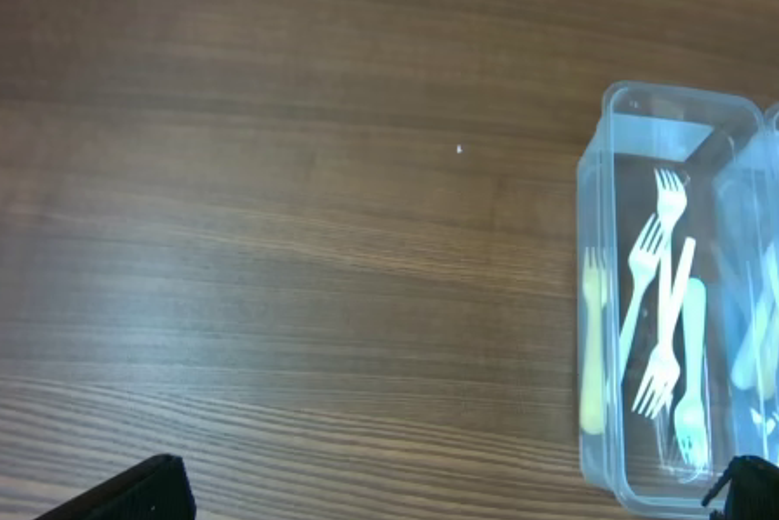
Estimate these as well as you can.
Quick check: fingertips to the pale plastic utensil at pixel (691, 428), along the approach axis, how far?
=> ~29.3 centimeters.
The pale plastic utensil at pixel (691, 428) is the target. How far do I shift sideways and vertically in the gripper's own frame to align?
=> Right 18.9 centimeters, down 23.9 centimeters.
